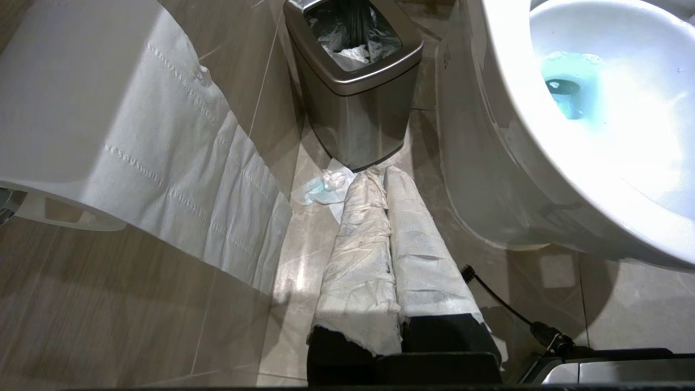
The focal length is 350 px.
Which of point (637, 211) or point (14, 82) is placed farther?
point (637, 211)

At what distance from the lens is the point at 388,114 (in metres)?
0.678

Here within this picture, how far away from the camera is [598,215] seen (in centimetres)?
33.9

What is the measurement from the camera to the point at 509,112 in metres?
0.395

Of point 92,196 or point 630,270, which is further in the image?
point 630,270

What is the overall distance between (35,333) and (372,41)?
0.667m

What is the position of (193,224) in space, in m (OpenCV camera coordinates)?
(-0.106, 0.016, 0.238)

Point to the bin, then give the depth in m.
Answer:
(353, 81), 0.560 m

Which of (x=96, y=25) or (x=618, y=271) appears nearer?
(x=96, y=25)

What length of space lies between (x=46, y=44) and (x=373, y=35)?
602 millimetres

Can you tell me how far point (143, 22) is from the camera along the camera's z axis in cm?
18.4

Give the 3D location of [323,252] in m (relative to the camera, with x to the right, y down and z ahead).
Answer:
(-0.055, 0.114, 0.772)

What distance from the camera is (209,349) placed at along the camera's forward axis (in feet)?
1.532

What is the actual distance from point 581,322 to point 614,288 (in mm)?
106

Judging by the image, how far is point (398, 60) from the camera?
0.566 m

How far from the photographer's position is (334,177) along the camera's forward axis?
0.837 metres

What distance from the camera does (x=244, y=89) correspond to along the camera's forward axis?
20.56 inches

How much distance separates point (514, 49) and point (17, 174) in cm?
46.3
